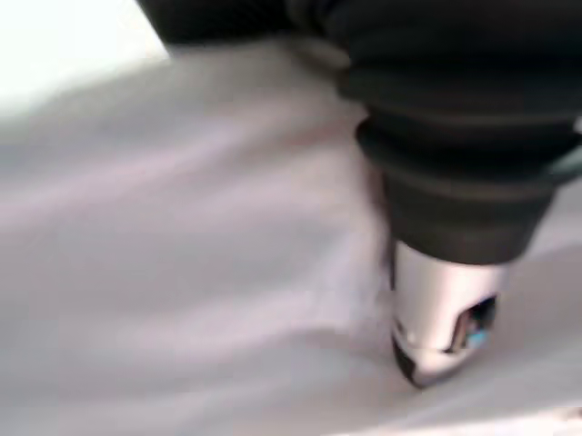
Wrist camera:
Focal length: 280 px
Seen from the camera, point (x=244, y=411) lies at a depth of 9.8 centimetres.
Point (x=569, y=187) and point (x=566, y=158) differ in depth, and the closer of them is point (x=566, y=158).
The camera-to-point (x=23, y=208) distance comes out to 10.9 centimetres.
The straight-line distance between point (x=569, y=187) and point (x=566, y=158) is 5.6 centimetres.
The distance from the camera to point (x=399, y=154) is 8.1 centimetres.
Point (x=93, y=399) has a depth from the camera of 10.0 centimetres.
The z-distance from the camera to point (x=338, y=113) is 10.9 centimetres.
